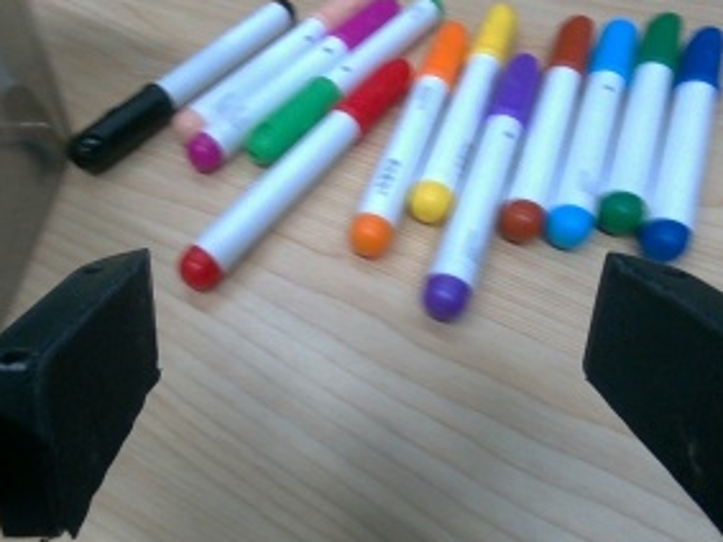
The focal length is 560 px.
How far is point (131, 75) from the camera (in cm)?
26.4
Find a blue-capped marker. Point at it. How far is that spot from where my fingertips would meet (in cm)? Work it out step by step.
Where the fingertips would meet: at (359, 290), depth ≈ 11.2 cm
Blue-capped marker: at (675, 193), depth ≈ 18.6 cm
Forward = object depth − fingertip depth = 18.6 − 11.2 = 7.4 cm
Right of the fingertips ≈ 11.3 cm
Down from the fingertips ≈ -2.8 cm
Distance = √(forward² + right² + down²) = √(7.4² + 11.3² + (-2.8)²) = 13.8 cm
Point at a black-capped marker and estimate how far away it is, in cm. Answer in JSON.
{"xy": [139, 118], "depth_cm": 22.5}
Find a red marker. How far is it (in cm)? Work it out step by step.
Position in the image: (284, 185)
Edge pixels: (281, 155), (309, 184)
Span in pixels = √((309 − 281)² + (184 − 155)²) = 40 px
Actual span ≈ 1.5 cm
Distance = focal length × actual span ÷ span in pixels = 560 × 1.5 ÷ 40 = 21.0 cm
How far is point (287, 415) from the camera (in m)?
0.16
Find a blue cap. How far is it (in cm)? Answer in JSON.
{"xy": [616, 47], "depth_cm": 23.5}
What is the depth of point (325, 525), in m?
0.14
